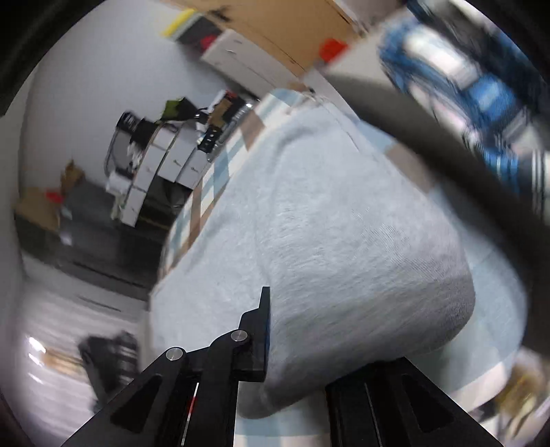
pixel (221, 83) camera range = 121.3 cm
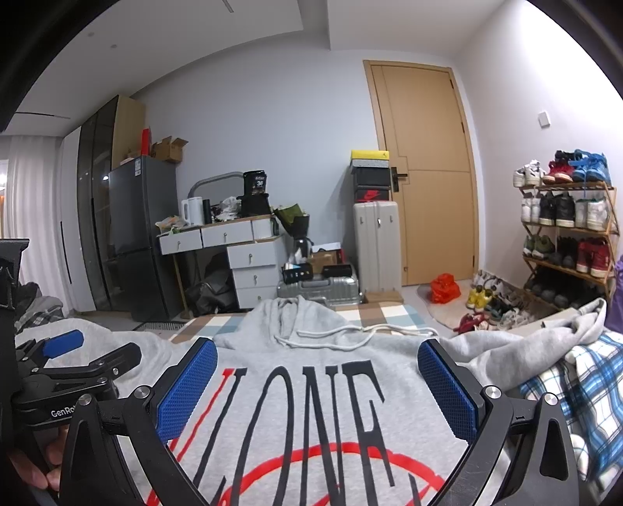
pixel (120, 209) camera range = 143.9 cm
